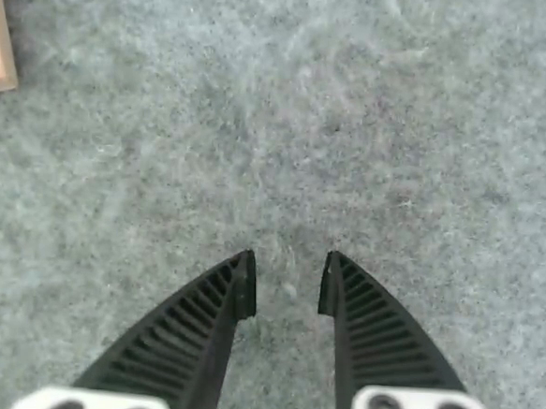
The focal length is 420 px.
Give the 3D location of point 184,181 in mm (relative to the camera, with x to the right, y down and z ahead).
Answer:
(-30, -8, 141)

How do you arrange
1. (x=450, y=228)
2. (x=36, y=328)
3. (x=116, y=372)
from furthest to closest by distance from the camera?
(x=450, y=228), (x=36, y=328), (x=116, y=372)

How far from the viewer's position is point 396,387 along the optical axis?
7.9 cm

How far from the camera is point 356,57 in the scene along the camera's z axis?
0.507ft

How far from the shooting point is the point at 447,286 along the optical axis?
0.497ft

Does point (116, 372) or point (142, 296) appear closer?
point (116, 372)

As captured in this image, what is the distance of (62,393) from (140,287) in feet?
0.213

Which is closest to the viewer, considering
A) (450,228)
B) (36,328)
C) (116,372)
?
(116,372)

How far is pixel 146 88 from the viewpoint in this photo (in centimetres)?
14.2

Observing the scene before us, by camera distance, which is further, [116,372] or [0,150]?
[0,150]

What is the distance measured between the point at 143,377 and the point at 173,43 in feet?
0.360

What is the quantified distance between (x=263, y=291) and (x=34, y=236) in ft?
0.243

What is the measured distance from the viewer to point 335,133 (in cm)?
15.1

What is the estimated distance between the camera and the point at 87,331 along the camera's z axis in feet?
0.434

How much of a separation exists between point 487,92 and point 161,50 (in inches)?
4.75

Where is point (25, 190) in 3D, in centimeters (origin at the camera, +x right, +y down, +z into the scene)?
(-7.8, -0.4, 13.4)

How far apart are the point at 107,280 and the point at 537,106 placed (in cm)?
16.7

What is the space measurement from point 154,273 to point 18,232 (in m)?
0.043

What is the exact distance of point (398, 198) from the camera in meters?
0.152

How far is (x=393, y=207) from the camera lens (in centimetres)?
15.2

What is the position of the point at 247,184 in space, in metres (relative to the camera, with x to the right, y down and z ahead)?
(-0.009, -0.007, 0.144)

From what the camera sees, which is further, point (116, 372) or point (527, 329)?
point (527, 329)

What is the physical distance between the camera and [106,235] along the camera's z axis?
13.6cm
